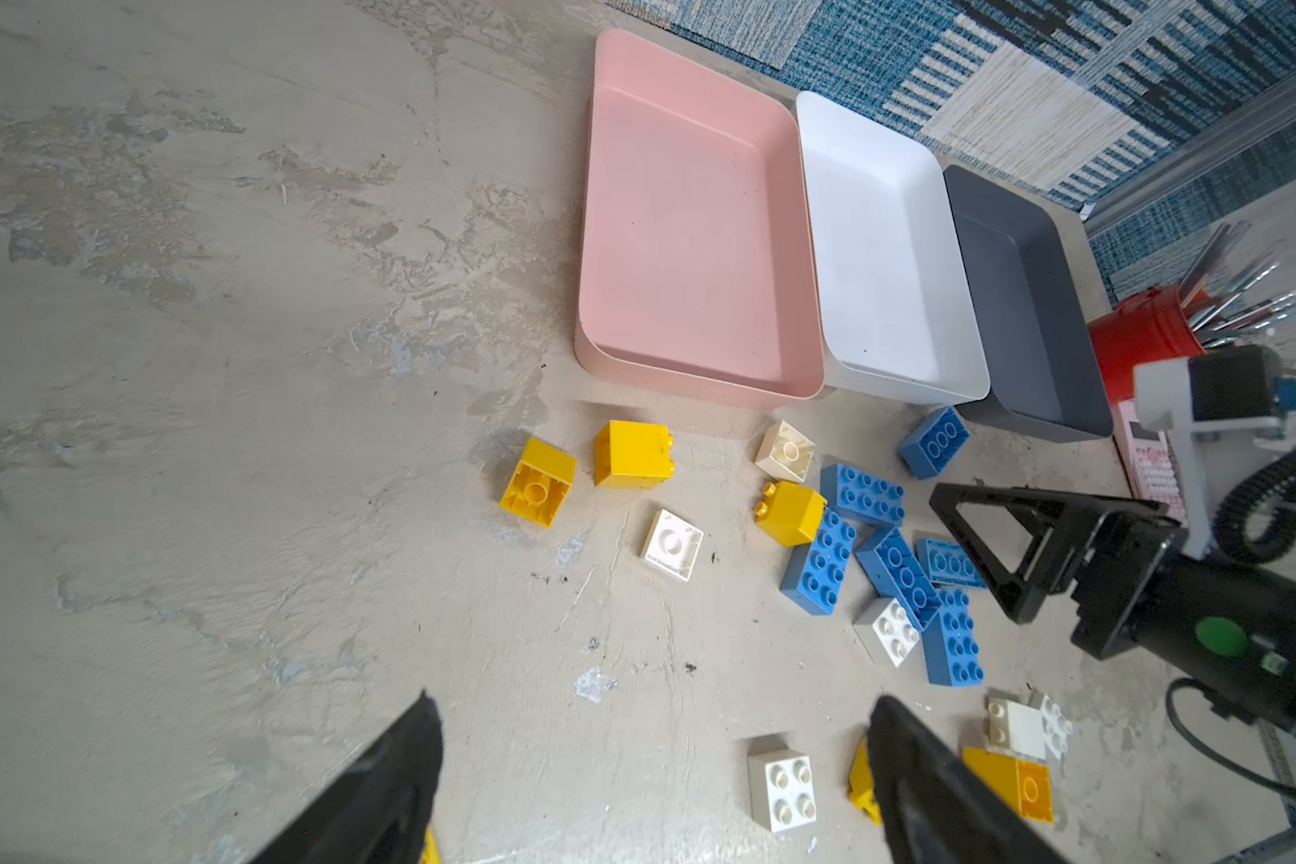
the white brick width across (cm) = 3.7
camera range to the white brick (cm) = 28.6
